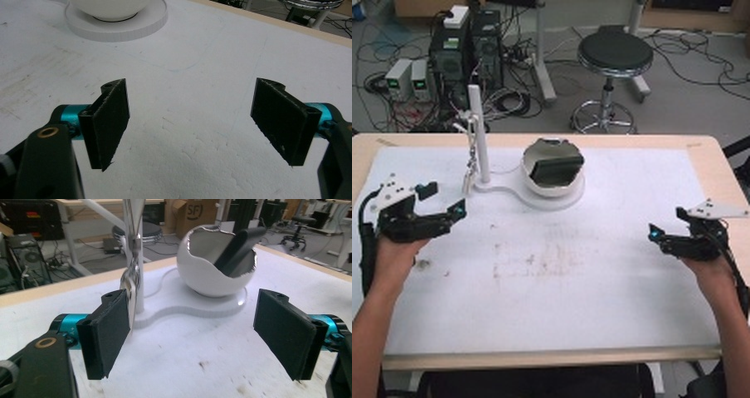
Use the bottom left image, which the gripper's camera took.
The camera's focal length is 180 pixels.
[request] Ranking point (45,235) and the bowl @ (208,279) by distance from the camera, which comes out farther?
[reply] Point (45,235)
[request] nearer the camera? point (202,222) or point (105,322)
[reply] Point (105,322)
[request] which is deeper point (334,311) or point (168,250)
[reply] Point (168,250)
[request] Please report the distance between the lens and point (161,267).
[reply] 0.460 metres
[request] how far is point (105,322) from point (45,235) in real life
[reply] 2.454 metres
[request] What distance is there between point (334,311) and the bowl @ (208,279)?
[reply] 0.271 metres
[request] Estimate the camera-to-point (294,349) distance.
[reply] 0.075 metres
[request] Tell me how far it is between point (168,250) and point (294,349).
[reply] 2.324 metres
